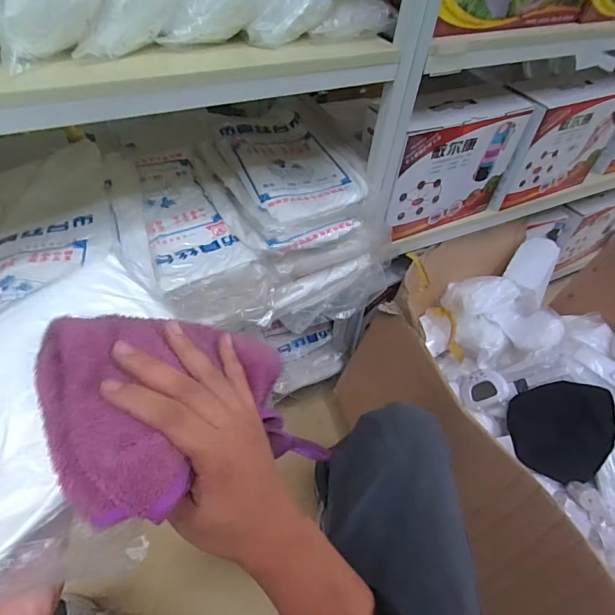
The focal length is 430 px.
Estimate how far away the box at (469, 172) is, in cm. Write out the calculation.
Edges: (485, 84), (417, 233)
Real size ≈ 34.4 cm
Size in pixels = √((485 − 417)² + (233 − 84)²) = 164 px
Distance from the camera = focal length × real size / size in pixels = 430 × 34.4 / 164 = 90.2 cm
